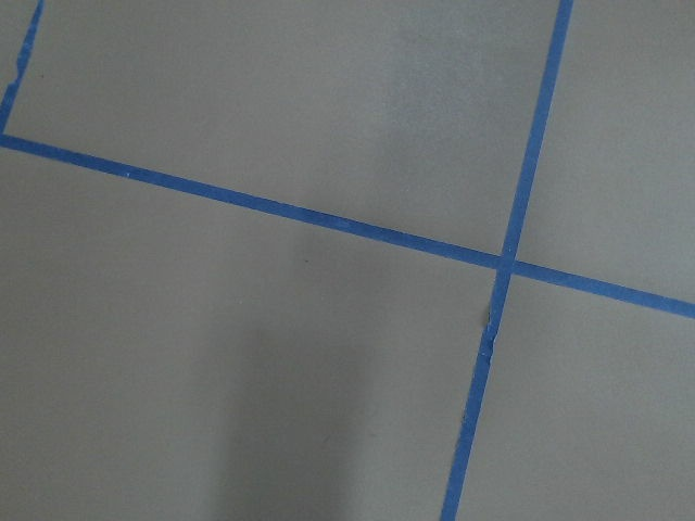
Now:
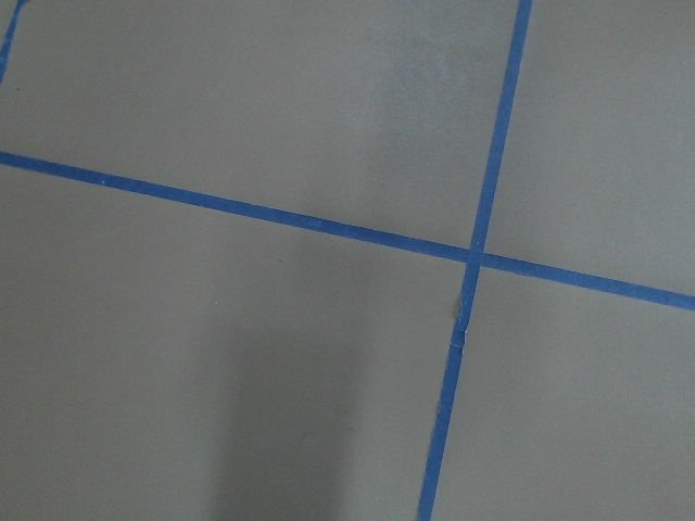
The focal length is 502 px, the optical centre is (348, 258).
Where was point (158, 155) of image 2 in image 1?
[184, 149]
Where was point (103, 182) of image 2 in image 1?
[127, 175]
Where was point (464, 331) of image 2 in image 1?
[492, 340]
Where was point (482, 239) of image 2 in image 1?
[514, 246]
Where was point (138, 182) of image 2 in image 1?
[163, 176]
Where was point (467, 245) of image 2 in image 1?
[498, 252]
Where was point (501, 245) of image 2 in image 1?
[533, 253]
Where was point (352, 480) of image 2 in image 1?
[373, 487]
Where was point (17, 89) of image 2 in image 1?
[42, 76]
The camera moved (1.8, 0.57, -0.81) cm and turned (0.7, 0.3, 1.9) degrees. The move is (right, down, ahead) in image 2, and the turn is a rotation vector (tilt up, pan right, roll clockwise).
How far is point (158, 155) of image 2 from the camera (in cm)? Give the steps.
In image 1: (184, 149)
Lens distortion: small
Corrected for the turn = (184, 149) rotated by (-0.7, -0.3, -1.9) degrees = (178, 161)
Parallax in x = 178 - 158 = 20 px
Pixels from centre = 178 - 348 = -170 px
Depth = (focal length * move right - pixels from centre * move ahead) / parallax = (502 * 1.8 - (-170) * (-0.81)) / 20 = (903.6 - 137.7) / 20 = 765.9 / 20 = 38.3 cm
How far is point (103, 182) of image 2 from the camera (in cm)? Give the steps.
In image 1: (127, 175)
Lens distortion: small
Corrected for the turn = (127, 175) rotated by (-0.7, -0.3, -1.9) degrees = (122, 189)
Parallax in x = 122 - 103 = 19 px
Pixels from centre = 122 - 348 = -226 px
Depth = (focal length * move right - pixels from centre * move ahead) / parallax = (502 * 1.8 - (-226) * (-0.81)) / 19 = (903.6 - 183.06) / 19 = 720.54 / 19 = 37.9 cm
